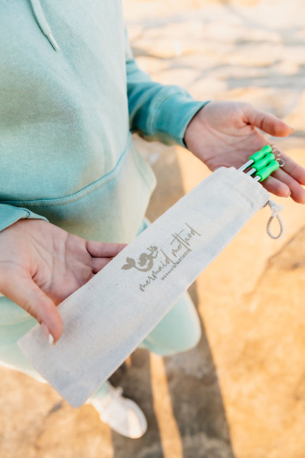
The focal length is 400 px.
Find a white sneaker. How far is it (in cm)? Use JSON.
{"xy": [121, 414], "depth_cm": 119.1}
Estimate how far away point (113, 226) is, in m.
0.881
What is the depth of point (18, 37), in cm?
60.3
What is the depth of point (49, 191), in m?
0.739
